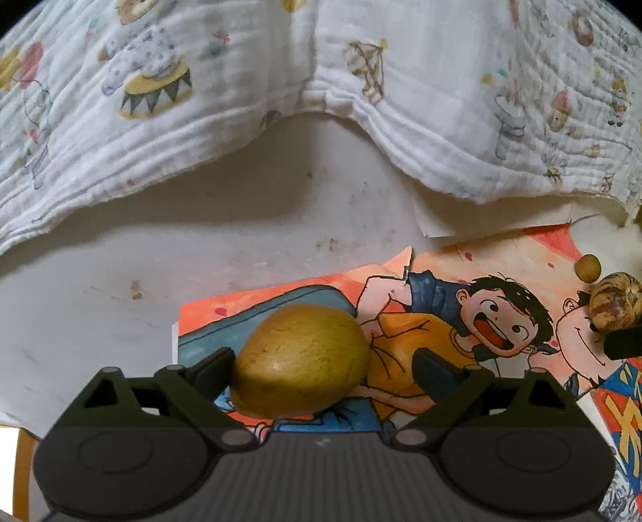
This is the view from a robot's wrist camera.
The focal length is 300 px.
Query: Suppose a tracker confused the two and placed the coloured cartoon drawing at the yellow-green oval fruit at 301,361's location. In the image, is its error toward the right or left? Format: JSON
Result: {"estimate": "left"}
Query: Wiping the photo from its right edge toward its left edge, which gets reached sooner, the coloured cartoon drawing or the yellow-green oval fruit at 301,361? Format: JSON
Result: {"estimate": "the coloured cartoon drawing"}
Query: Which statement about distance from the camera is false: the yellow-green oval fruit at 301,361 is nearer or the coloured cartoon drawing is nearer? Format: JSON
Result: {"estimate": "the coloured cartoon drawing is nearer"}
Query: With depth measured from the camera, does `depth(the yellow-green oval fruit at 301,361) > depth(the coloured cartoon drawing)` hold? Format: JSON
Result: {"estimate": "no"}
